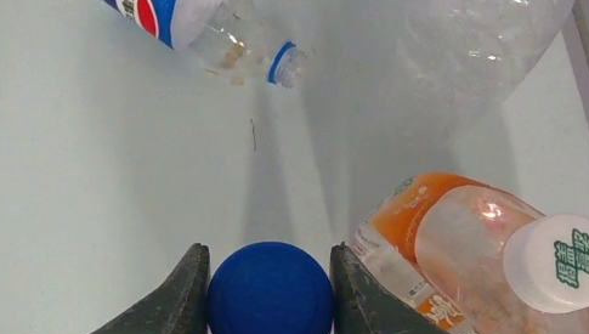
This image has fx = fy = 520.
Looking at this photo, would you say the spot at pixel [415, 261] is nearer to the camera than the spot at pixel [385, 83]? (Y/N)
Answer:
Y
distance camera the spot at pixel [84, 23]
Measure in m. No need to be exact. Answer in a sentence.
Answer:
That's 0.42 metres.
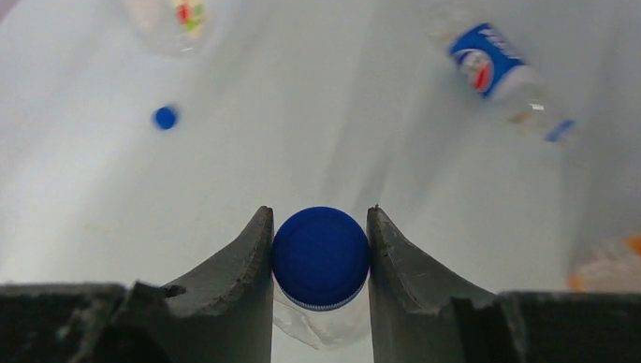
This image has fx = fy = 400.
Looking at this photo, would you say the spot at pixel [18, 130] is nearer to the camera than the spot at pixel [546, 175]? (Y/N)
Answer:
N
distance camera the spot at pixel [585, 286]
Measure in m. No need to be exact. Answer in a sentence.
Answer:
That's 0.35 metres.
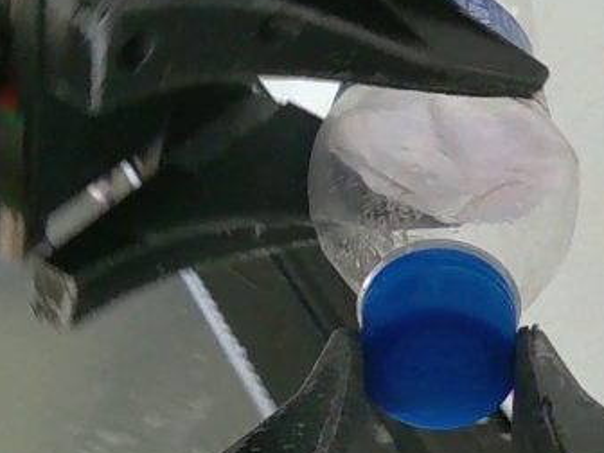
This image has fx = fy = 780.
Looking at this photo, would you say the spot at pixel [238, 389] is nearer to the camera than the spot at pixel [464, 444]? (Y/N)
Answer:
N
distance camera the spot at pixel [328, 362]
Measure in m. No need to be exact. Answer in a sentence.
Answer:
That's 0.12 metres.
